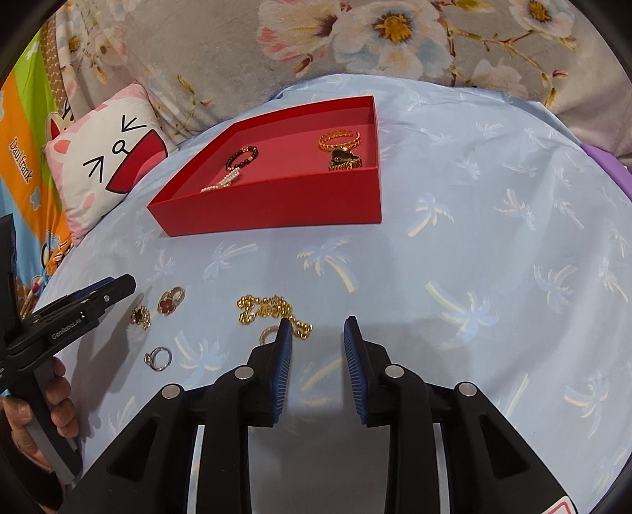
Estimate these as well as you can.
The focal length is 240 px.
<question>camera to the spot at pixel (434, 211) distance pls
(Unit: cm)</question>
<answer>18.3</answer>
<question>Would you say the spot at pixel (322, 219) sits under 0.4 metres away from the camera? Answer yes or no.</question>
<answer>Yes.</answer>
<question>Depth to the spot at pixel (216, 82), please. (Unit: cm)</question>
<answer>40.8</answer>
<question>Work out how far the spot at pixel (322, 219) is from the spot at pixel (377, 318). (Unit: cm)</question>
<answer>9.4</answer>
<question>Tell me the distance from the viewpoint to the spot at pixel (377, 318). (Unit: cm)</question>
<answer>13.6</answer>
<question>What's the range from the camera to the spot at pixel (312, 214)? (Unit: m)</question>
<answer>0.191</answer>
